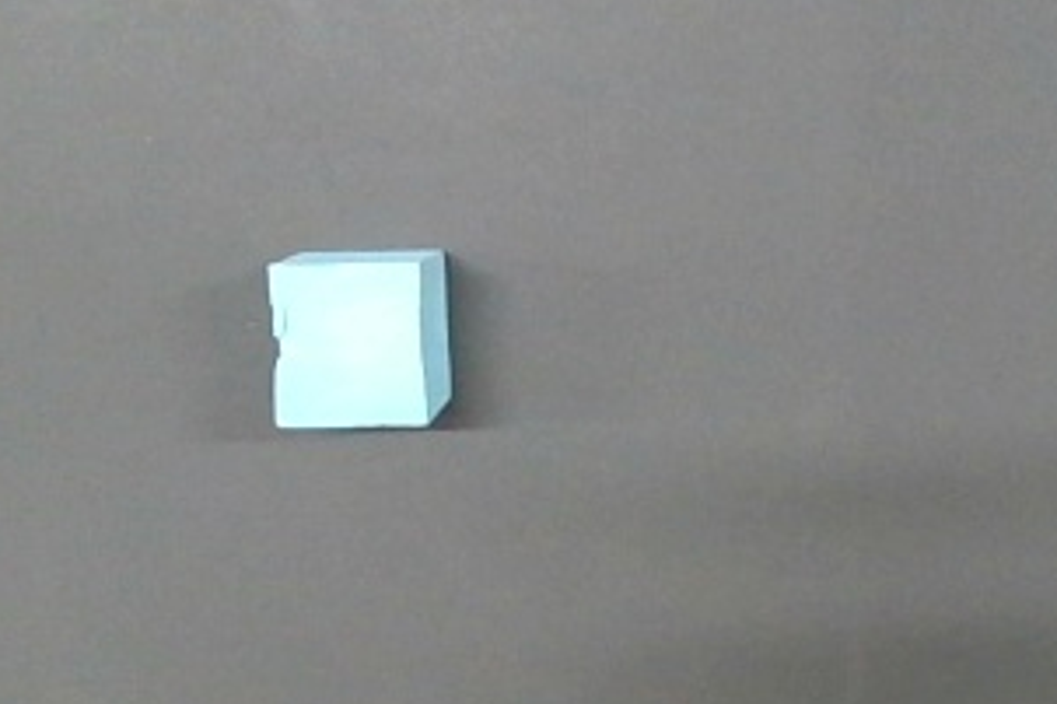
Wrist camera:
Prompt: How far into the scene is the blue block, counting from the camera?
a: 91.5 centimetres b: 27.4 centimetres c: 50.1 centimetres
Response: c

Prompt: Looking at the blue block, how wide is it?
a: 3.0 centimetres b: 1.5 centimetres c: 6.1 centimetres
Response: c

